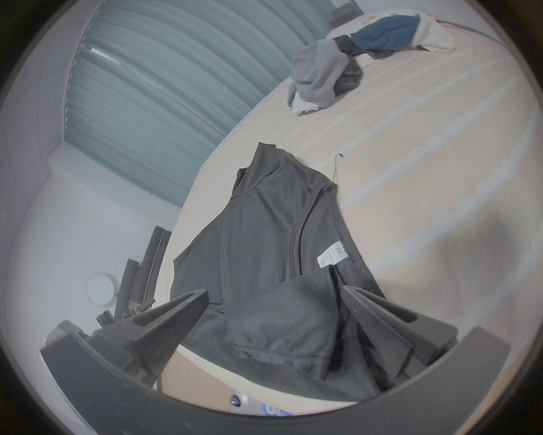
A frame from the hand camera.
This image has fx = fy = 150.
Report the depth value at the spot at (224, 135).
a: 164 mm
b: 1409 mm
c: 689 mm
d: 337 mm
b
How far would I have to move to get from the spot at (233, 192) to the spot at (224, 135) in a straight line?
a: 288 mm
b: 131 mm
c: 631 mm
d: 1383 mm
d
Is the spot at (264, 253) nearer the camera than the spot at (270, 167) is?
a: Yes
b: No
a
